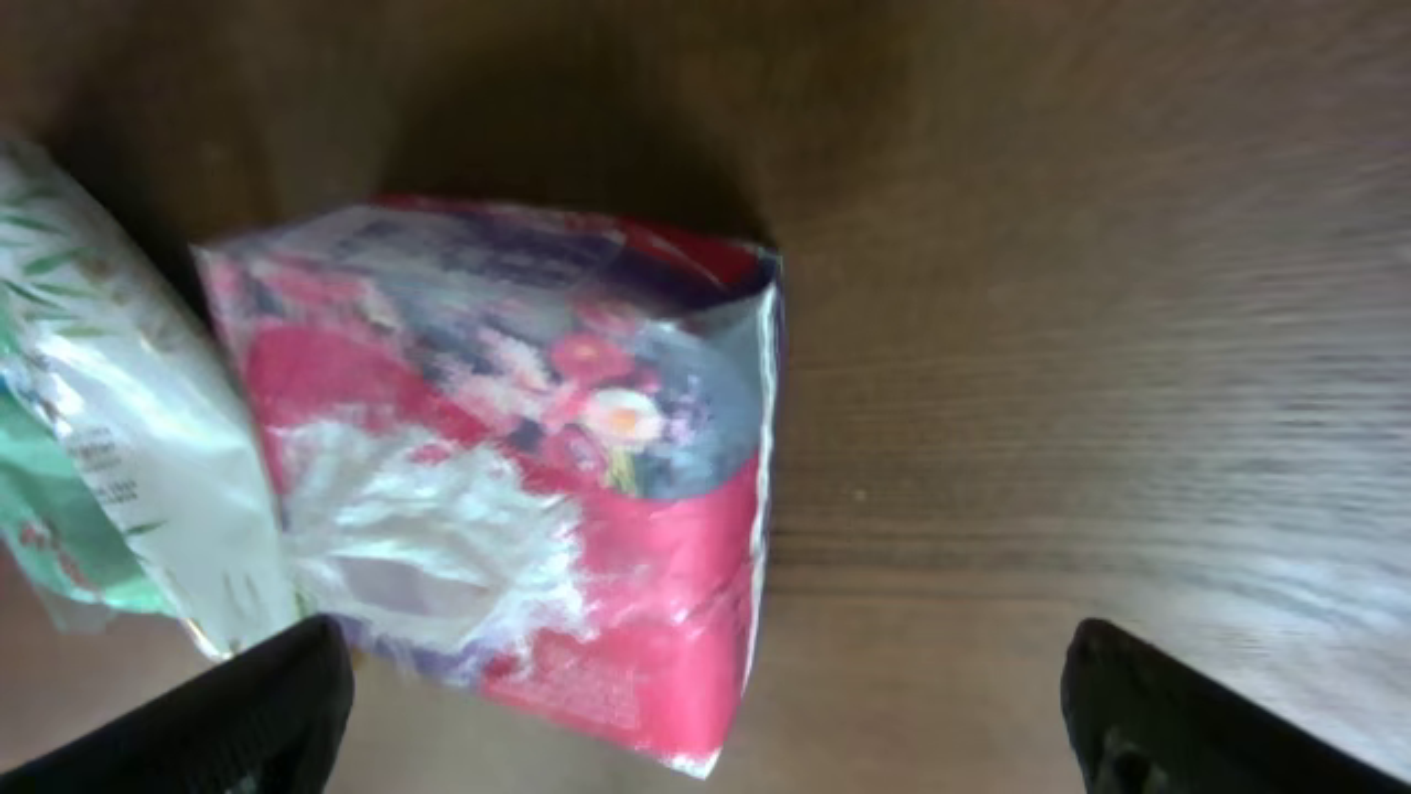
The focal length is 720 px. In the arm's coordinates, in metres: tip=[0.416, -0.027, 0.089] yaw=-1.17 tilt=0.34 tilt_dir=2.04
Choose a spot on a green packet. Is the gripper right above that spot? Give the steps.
Green packet: pixel (67, 543)
Where the gripper would land: (836, 369)
Error right in the image ~ -0.283 m
Error up in the image ~ -0.101 m
Image right, in the arm's axes = (cos(yaw), sin(yaw)) = (cos(-1.17), sin(-1.17)) = (0.390, -0.921)
Image up, in the arm's axes = (-sin(yaw), cos(yaw)) = (0.921, 0.390)
Move = error right * image right + error up * image up = -0.283 * (0.390, -0.921) + (-0.101) * (0.921, 0.390) = (-0.203, 0.221) m
New position = tip + move = (0.416, -0.027) + (-0.203, 0.221) = (0.213, 0.194) m
Distance to move = sqrt((-0.203)**2 + 0.221**2) = 0.300 m
Lined up (within 0.02 m)? 0.300 >= 0.02, so no
